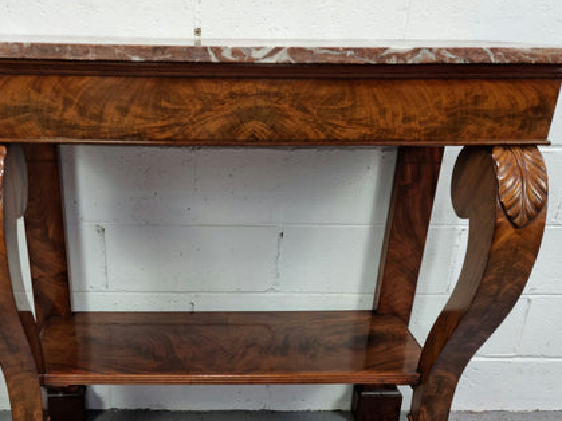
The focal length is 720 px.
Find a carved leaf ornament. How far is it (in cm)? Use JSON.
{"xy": [521, 183], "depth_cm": 121.9}
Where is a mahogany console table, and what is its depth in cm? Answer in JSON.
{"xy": [243, 113], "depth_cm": 116.9}
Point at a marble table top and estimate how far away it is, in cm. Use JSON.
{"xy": [238, 51], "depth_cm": 109.2}
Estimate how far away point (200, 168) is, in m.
1.64
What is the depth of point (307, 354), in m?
1.53
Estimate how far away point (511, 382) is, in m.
1.88
